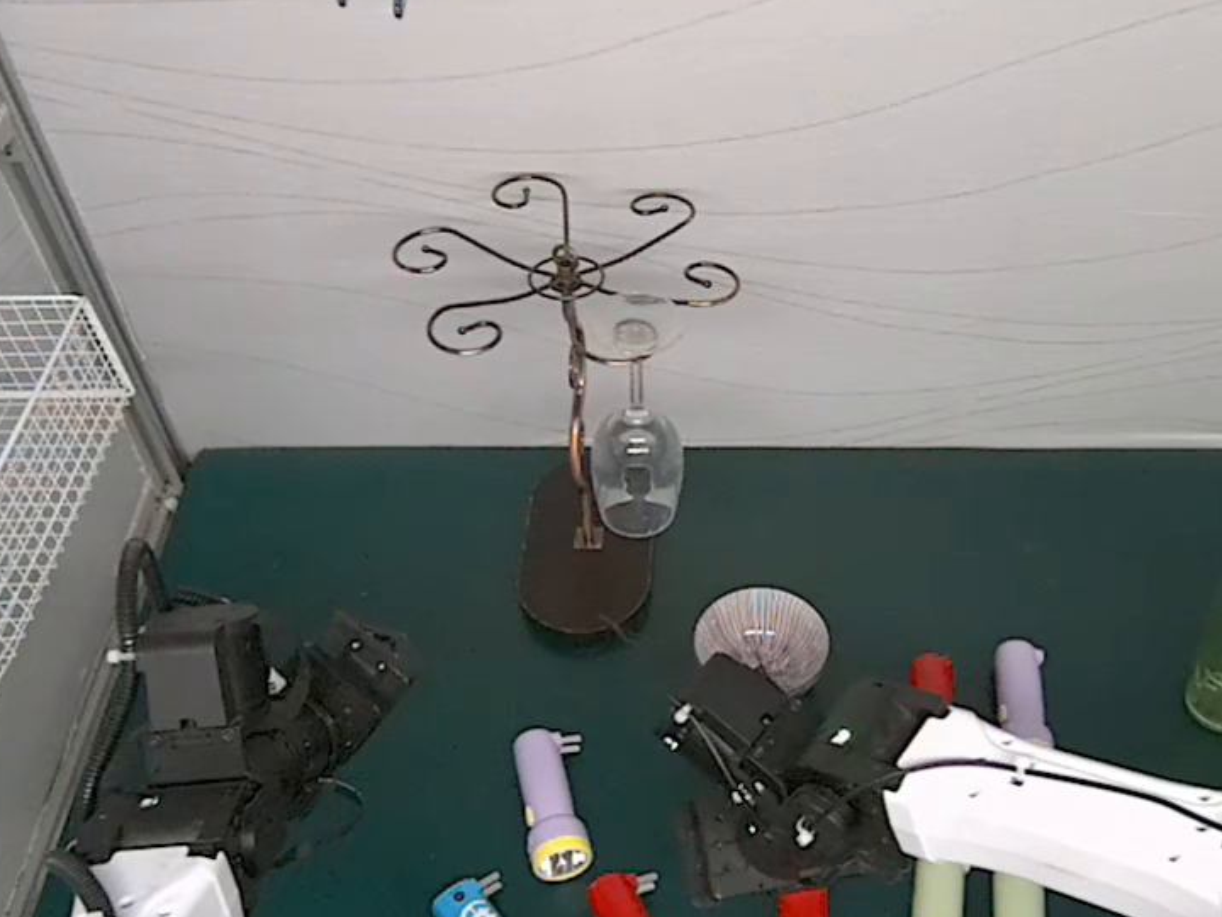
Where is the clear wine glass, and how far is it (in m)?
(632, 450), 0.912 m
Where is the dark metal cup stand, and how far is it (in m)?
(579, 284), 0.918 m
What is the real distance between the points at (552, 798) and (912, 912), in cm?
28.7
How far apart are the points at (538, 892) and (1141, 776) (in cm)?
52.3
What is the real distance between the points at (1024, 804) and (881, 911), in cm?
39.4
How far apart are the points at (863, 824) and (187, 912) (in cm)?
31.1
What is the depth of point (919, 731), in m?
0.61
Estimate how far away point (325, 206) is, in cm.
104.6
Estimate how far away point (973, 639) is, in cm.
106.9
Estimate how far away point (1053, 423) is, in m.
1.23
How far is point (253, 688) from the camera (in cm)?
66.6
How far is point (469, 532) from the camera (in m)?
1.17
